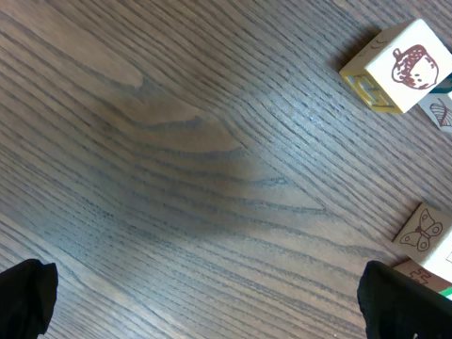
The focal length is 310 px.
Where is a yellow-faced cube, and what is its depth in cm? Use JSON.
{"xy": [405, 61], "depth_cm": 13.8}
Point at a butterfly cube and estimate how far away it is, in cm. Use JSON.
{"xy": [449, 248], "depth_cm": 15.9}
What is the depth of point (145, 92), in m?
0.17
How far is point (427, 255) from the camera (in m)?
0.16
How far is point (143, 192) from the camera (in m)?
0.19
